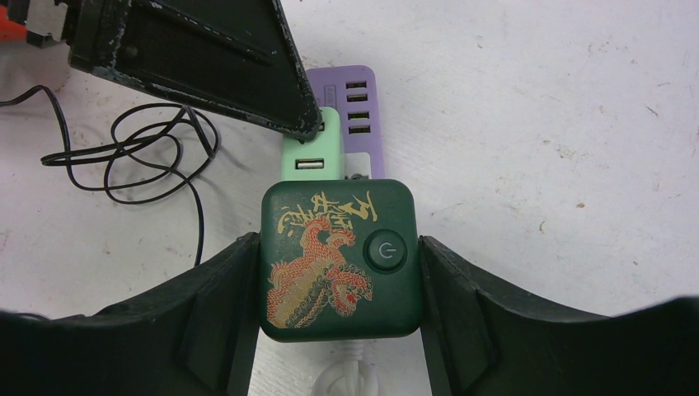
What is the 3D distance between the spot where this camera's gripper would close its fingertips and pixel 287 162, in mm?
40

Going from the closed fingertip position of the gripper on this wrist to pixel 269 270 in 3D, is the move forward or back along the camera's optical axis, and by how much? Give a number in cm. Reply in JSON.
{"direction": "back", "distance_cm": 2.9}

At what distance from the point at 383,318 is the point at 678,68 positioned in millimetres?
287

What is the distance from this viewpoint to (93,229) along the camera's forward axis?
22.8cm

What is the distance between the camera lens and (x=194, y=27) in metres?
0.108

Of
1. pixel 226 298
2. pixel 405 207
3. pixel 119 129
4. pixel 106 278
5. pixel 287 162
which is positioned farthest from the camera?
pixel 119 129

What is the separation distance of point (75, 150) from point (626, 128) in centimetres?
37.7

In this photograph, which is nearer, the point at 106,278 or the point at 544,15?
the point at 106,278

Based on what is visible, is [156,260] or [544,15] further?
[544,15]

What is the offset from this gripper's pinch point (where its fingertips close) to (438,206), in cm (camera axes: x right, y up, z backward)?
(6.0, 1.3, -7.3)

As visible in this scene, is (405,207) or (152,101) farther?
(152,101)

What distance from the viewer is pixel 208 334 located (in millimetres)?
85

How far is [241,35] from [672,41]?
1.008 feet

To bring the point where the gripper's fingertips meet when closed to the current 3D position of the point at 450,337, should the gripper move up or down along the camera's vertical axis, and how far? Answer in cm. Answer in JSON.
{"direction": "down", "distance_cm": 2.0}

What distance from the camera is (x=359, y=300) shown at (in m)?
0.117

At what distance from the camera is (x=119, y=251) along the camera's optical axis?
222 mm

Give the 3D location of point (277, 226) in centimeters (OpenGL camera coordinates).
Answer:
(-2.4, -1.0, -12.5)

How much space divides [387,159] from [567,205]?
0.115m

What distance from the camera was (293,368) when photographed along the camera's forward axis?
19.5 cm

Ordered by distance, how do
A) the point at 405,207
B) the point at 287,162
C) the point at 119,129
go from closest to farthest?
the point at 405,207, the point at 287,162, the point at 119,129

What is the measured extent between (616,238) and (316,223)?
0.192 metres

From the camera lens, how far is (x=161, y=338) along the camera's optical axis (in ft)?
0.209

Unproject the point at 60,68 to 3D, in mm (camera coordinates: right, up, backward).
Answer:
(-222, 100, -273)

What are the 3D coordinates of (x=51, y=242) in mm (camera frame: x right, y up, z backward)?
(-189, -29, -226)

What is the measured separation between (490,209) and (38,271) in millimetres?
284

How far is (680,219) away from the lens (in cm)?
21.3

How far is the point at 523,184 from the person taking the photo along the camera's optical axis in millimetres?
225
